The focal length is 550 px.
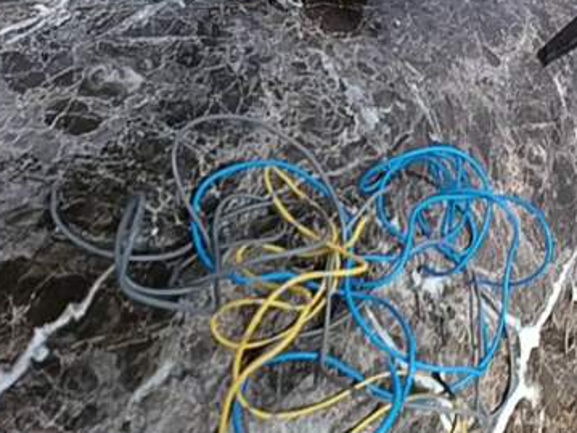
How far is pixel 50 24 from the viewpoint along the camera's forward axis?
0.187 meters

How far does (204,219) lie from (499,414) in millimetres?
155

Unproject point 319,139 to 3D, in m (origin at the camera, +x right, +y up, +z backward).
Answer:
(0.013, 0.032, -0.229)

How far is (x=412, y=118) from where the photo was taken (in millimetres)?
264

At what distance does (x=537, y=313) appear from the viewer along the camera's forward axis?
26.0 cm

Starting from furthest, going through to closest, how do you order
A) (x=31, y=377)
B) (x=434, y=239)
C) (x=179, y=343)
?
(x=434, y=239) → (x=179, y=343) → (x=31, y=377)

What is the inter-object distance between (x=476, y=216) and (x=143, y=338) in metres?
0.172

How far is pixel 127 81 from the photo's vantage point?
7.66 inches

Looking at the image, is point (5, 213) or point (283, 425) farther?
point (283, 425)

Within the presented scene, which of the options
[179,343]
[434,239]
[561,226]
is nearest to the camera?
[179,343]

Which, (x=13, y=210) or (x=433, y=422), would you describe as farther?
(x=433, y=422)

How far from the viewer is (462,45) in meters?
0.316

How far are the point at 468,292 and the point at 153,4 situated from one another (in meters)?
0.186

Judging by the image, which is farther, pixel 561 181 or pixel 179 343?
pixel 561 181

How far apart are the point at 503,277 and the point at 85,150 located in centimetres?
19.8

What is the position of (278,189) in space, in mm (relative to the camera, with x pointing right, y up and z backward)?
(-4, 10, -210)

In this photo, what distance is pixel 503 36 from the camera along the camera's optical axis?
1.148 feet

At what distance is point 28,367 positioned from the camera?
14.4 centimetres

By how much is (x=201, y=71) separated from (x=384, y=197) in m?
0.093

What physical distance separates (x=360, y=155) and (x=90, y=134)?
115mm

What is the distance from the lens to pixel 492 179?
27.9 centimetres

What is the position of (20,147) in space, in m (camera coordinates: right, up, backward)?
(-0.088, 0.023, -0.165)

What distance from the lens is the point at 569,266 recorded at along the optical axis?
0.289 meters
